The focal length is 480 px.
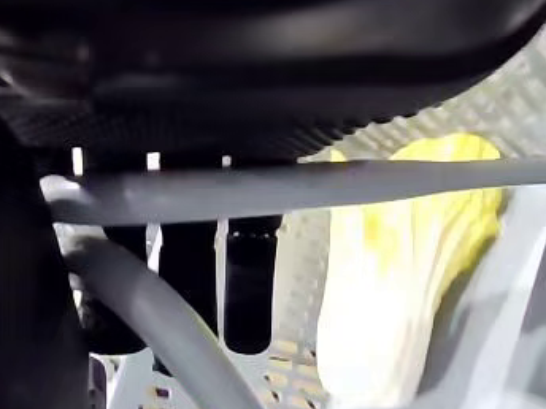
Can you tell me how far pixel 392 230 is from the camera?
0.268 meters

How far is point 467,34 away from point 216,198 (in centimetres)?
4.4

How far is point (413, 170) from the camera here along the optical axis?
0.338 ft

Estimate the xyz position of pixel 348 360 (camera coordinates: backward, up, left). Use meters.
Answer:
(-0.271, -0.087, -0.041)

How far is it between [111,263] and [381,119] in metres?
0.049

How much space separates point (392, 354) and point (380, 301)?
0.027 meters

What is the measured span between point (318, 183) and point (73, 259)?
44mm

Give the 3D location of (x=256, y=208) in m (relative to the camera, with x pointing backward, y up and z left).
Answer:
(-0.086, -0.001, 0.003)

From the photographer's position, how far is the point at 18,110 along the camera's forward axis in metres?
0.057

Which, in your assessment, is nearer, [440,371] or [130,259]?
[130,259]

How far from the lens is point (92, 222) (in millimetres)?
79

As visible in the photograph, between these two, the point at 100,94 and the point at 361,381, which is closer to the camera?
the point at 100,94

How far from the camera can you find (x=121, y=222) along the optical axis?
80 millimetres

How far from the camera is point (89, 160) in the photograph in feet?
0.257

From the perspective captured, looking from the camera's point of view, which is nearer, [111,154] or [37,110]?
[37,110]

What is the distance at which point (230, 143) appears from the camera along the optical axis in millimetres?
77

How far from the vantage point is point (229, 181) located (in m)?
0.084
